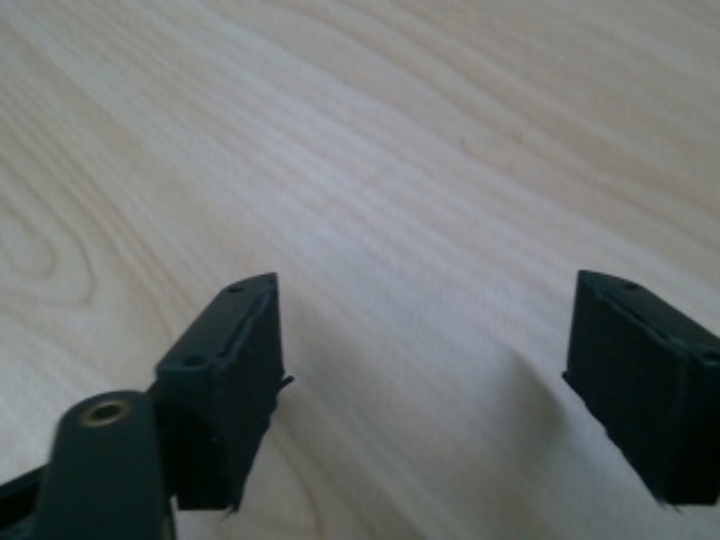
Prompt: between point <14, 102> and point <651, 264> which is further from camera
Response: Point <14, 102>

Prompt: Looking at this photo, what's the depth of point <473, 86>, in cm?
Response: Around 15.9 cm

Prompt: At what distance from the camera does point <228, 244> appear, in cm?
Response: Around 13.0 cm

